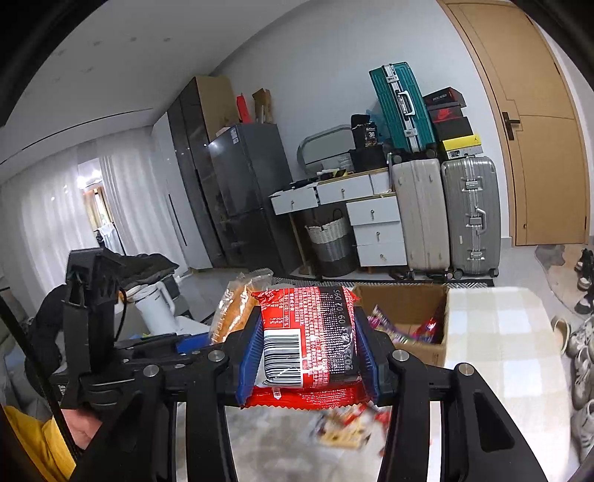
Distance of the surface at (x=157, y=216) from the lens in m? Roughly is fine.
2.9
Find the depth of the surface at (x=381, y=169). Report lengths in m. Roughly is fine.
1.4
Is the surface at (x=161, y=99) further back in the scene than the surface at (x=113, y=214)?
No.
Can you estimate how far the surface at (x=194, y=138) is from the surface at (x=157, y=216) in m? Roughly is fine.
1.5
